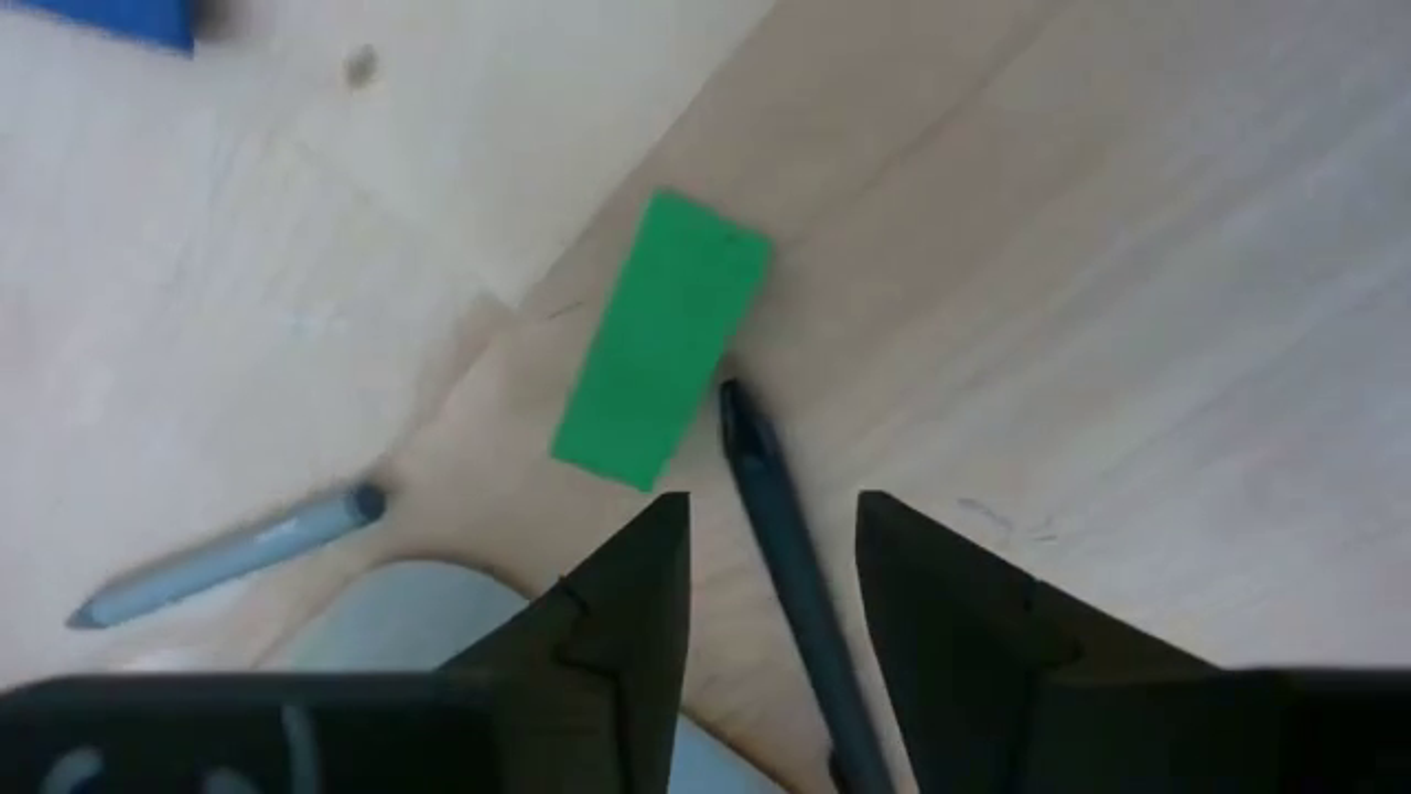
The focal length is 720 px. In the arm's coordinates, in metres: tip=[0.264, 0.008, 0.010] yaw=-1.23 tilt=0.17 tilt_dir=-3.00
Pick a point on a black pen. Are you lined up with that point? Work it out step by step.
Black pen: at (746, 431)
Going straight down, the gripper lands at: (773, 469)
Error right in the picture ≈ -0.005 m
Error up in the picture ≈ 0.007 m
Picture right, in the arm's axes = (cos(yaw), sin(yaw)) = (cos(-1.23), sin(-1.23)) = (0.334, -0.942)
Picture up, in the arm's axes = (-sin(yaw), cos(yaw)) = (0.942, 0.334)
Move = error right × picture right + error up × picture up = -0.005 × (0.334, -0.942) + 0.007 × (0.942, 0.334) = (0.005, 0.007) m
Target = tip + move = (0.264, 0.008) + (0.005, 0.007) = (0.269, 0.015) m
Distance to move = √(0.005² + 0.007²) = 0.009 m
Lined up (within 0.02 m)? 0.009 < 0.02, so yes
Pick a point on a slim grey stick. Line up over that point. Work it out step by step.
Slim grey stick: at (336, 517)
Going straight down, the gripper lands at: (773, 469)
Error right in the picture ≈ -0.081 m
Error up in the picture ≈ -0.014 m
Picture right, in the arm's axes = (cos(yaw), sin(yaw)) = (cos(-1.23), sin(-1.23)) = (0.334, -0.942)
Picture up, in the arm's axes = (-sin(yaw), cos(yaw)) = (0.942, 0.334)
Move = error right × picture right + error up × picture up = -0.081 × (0.334, -0.942) + (-0.014) × (0.942, 0.334) = (-0.040, 0.072) m
Target = tip + move = (0.264, 0.008) + (-0.040, 0.072) = (0.224, 0.080) m
Distance to move = √((-0.040)² + 0.072²) = 0.082 m
Lined up already (within 0.02 m)? 0.082 ≥ 0.02, so no
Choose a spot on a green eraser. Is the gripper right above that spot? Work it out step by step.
Green eraser: at (693, 272)
Going straight down, the gripper lands at: (773, 469)
Error right in the picture ≈ -0.013 m
Error up in the picture ≈ 0.034 m
Picture right, in the arm's axes = (cos(yaw), sin(yaw)) = (cos(-1.23), sin(-1.23)) = (0.334, -0.942)
Picture up, in the arm's axes = (-sin(yaw), cos(yaw)) = (0.942, 0.334)
Move = error right × picture right + error up × picture up = -0.013 × (0.334, -0.942) + 0.034 × (0.942, 0.334) = (0.028, 0.024) m
Target = tip + move = (0.264, 0.008) + (0.028, 0.024) = (0.292, 0.032) m
Distance to move = √(0.028² + 0.024²) = 0.037 m
Lined up (within 0.02 m)? 0.037 ≥ 0.02, so no
